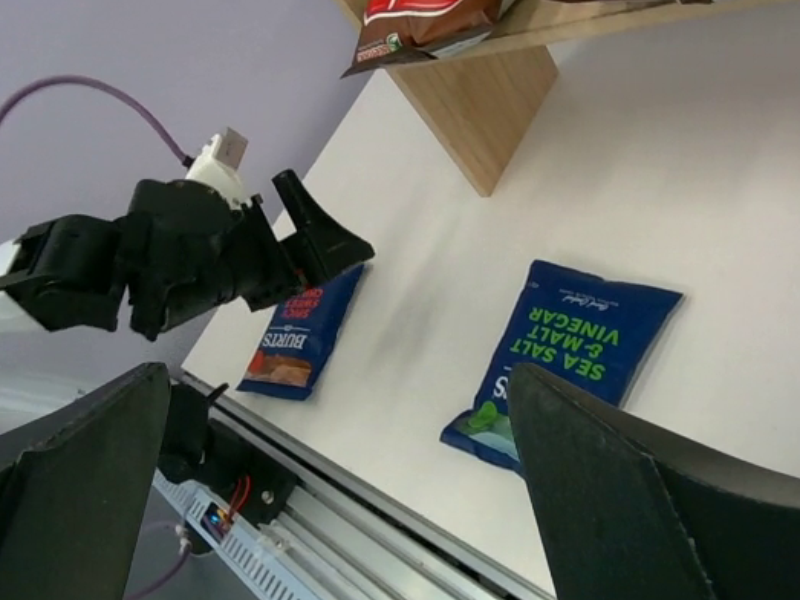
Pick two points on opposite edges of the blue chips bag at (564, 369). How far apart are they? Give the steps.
Physical size: about 11.2 cm
Edge pixels: (503, 337), (621, 399)
Size in the image = sqrt((621 - 503)^2 + (399 - 337)^2) = 133 px
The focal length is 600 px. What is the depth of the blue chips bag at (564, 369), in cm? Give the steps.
Distance from the camera = focal length * physical size / size in the image = 600 * 11.2 / 133 = 50.5 cm
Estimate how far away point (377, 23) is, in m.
0.515
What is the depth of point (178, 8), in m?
0.883
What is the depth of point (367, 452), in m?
0.611
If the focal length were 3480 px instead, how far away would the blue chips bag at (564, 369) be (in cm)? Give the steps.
Distance from the camera = focal length * physical size / size in the image = 3480 * 11.2 / 133 = 293.1 cm
